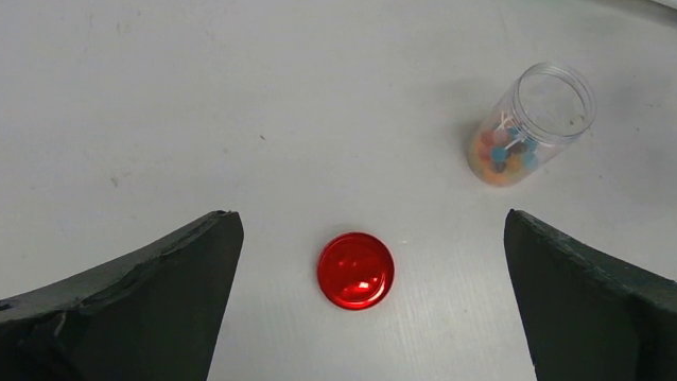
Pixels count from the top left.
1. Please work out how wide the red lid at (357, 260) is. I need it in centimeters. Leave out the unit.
6
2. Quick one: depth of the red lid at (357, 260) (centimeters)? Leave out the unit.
39
